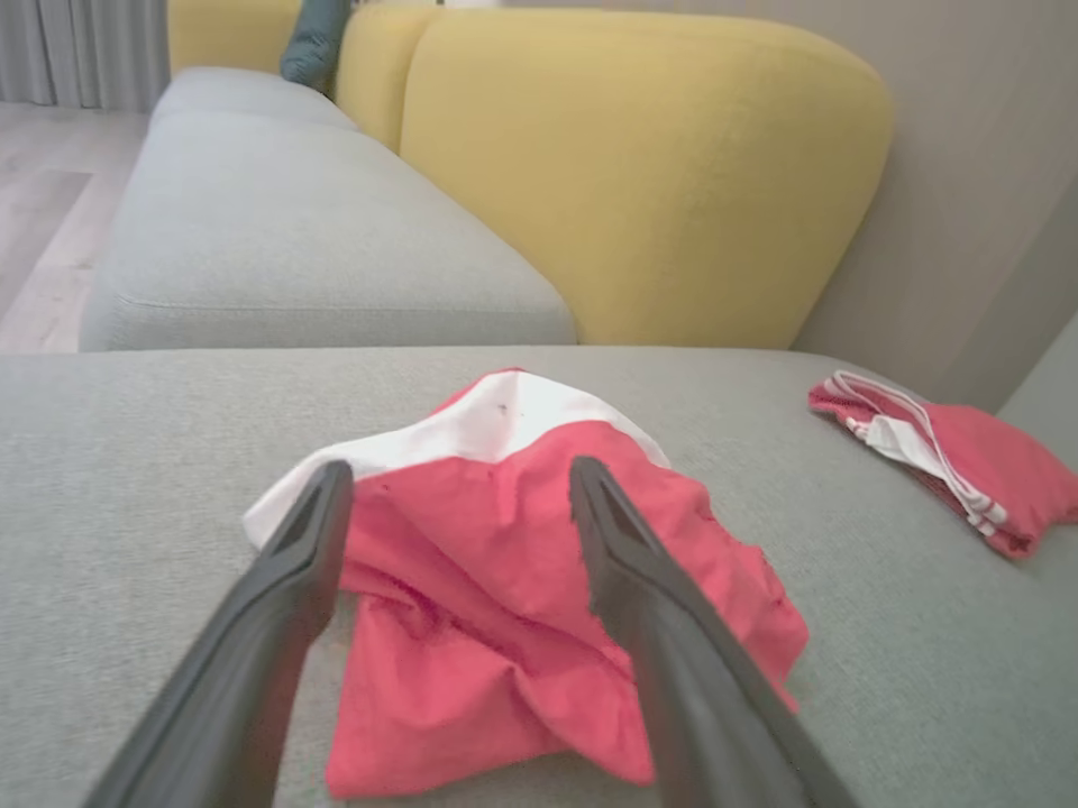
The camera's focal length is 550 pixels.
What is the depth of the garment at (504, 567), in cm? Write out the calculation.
Real size ≈ 12.0 cm
Edges: (435, 413), (591, 759)
Apparent size = sqrt((591 - 435)^2 + (759 - 413)^2) = 380 px
Depth = focal length * real size / apparent size = 550 * 12.0 / 380 = 17.4 cm
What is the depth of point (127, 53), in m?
2.819
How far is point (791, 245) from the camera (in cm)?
65.3
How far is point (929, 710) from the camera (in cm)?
23.8
